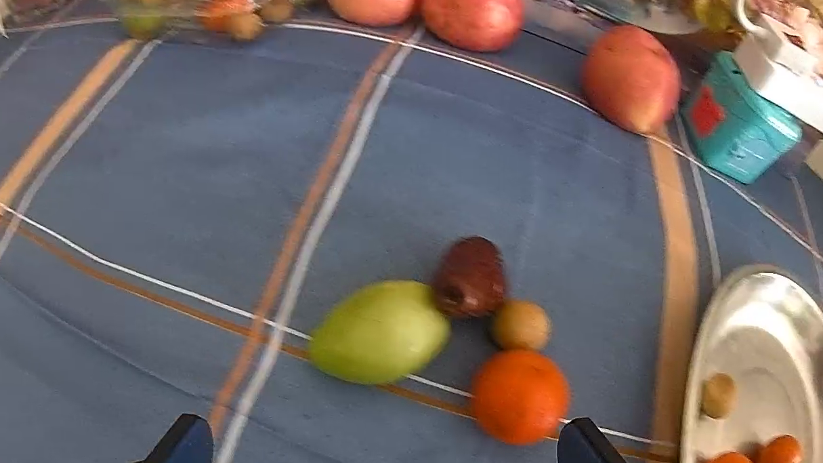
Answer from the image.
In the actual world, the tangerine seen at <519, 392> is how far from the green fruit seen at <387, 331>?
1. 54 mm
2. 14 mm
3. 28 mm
1
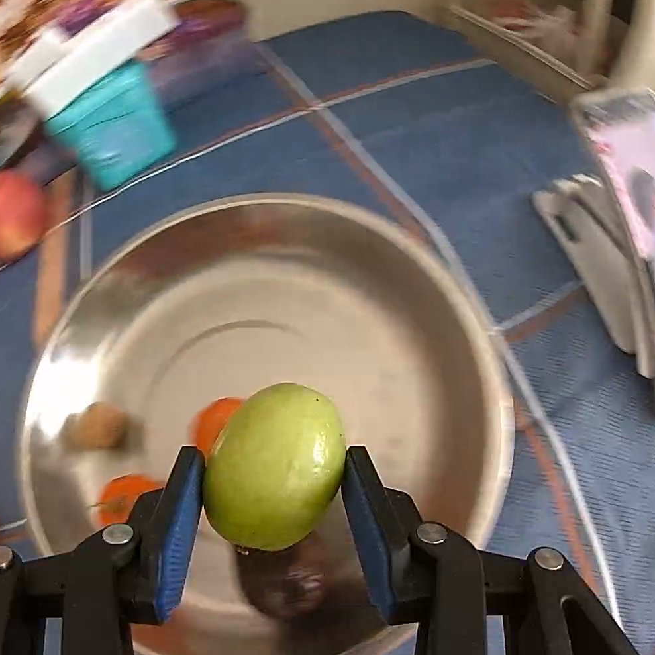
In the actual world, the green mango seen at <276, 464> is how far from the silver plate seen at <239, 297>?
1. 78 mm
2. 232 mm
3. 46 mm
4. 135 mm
4
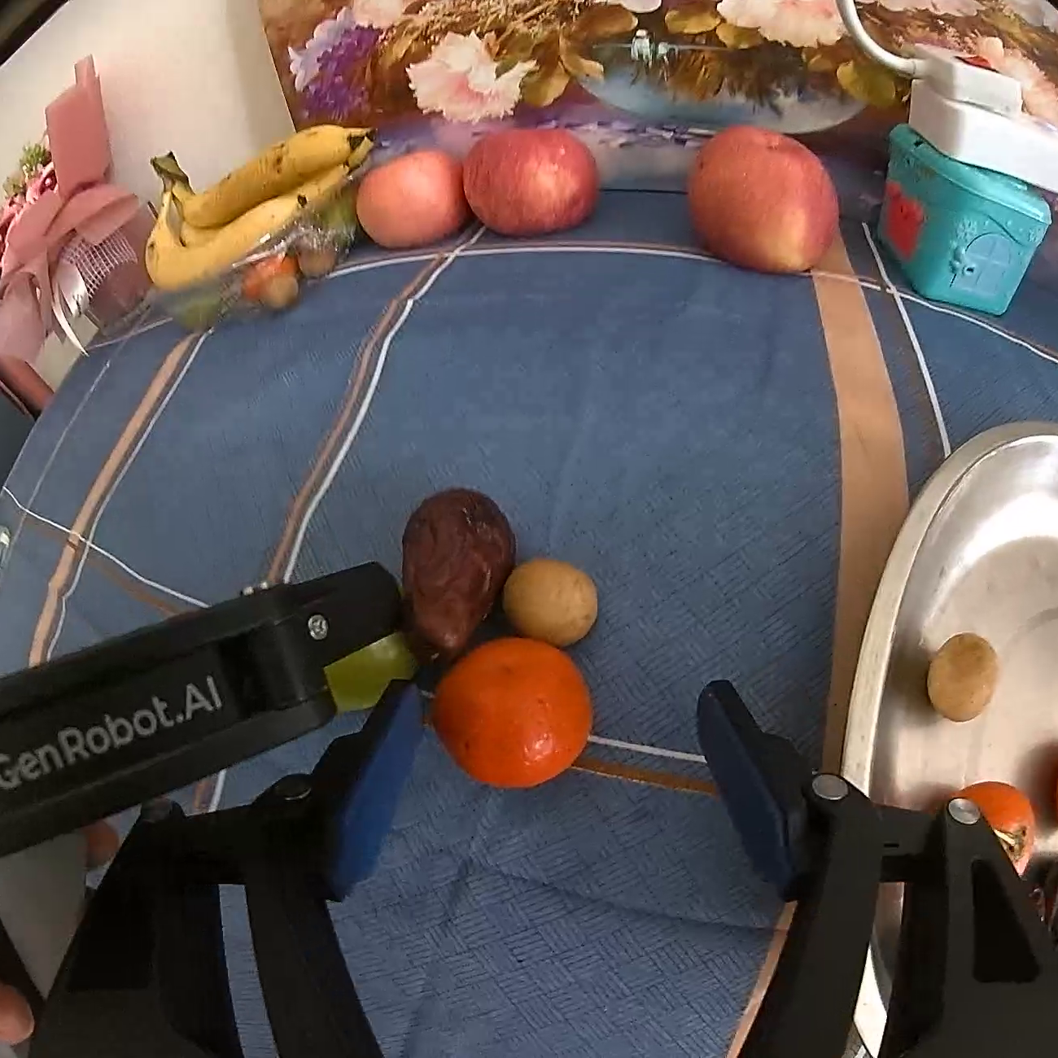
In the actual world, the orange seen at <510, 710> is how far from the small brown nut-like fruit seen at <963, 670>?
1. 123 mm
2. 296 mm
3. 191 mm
1
